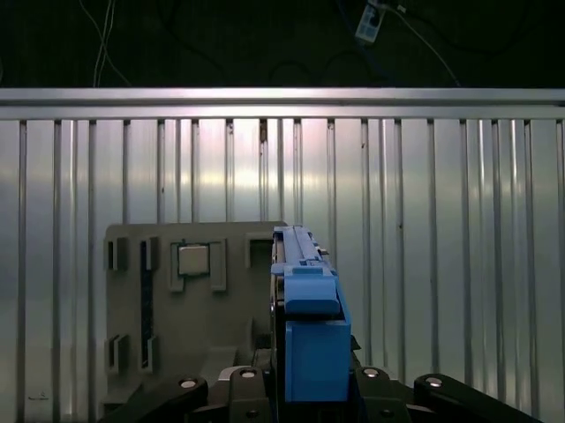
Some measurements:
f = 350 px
The disk @ column 304, row 335 sits 107 millimetres from the camera.
Along the camera's viewing axis, the fixture plate @ column 176, row 300 is 395 millimetres out.
Weighing pixel column 454, row 74 against pixel column 508, row 175 for camera distance, the nearer is pixel column 508, row 175.
Comparing the slatted aluminium table @ column 441, row 230 and pixel column 241, row 40, the smaller distance from the camera belongs to the slatted aluminium table @ column 441, row 230.
The image puts pixel column 342, row 389 at a depth of 108 millimetres.
The distance between the lens and pixel column 188, row 154 is 410 millimetres.
